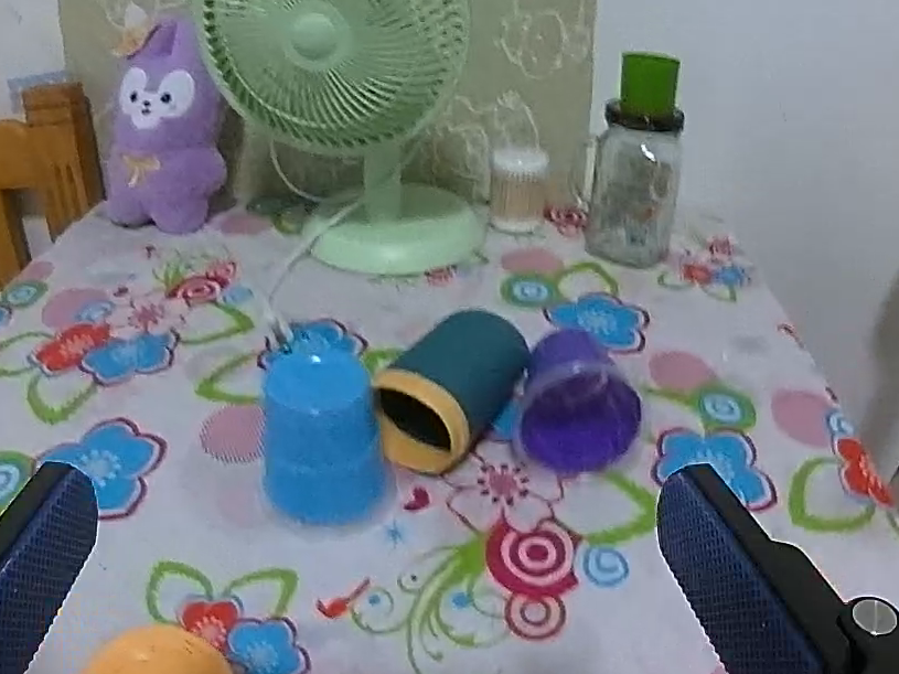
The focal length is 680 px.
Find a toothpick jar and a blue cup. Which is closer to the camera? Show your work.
Toothpick jar: pixel (520, 190), depth ≈ 64.6 cm
Blue cup: pixel (321, 444), depth ≈ 32.0 cm
Depths: 32.0 < 64.6
Closer to the camera: blue cup
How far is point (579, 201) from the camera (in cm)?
72.1
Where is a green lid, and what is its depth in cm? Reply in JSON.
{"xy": [650, 84], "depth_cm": 53.1}
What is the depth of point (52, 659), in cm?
26.3
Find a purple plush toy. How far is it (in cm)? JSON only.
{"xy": [161, 129], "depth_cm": 64.6}
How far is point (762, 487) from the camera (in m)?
0.346
